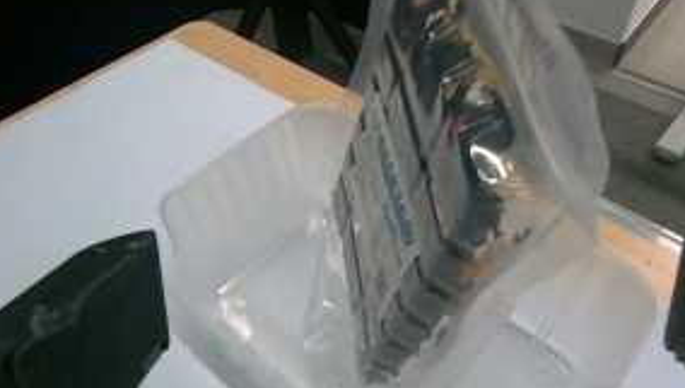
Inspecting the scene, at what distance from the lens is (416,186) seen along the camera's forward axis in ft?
0.677

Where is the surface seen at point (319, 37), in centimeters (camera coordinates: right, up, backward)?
(-7.2, 51.0, -174.3)

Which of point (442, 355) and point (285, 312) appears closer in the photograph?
point (442, 355)

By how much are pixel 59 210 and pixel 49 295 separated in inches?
15.38

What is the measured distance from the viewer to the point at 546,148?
0.140 metres

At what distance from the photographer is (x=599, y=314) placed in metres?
0.267

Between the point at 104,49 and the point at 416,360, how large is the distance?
140.2 centimetres

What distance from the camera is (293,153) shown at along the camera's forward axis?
0.354 m

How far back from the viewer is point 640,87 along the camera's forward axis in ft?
4.812

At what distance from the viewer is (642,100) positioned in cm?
143.5

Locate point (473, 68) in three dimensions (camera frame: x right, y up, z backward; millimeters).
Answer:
(45, 43, -178)

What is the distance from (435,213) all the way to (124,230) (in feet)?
0.946

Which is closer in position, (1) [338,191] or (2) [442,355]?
(2) [442,355]

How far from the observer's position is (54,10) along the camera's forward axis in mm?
1256

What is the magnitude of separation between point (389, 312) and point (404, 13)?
0.425ft

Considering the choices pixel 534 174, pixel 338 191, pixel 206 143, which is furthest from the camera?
pixel 206 143

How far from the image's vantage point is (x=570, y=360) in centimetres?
30.0
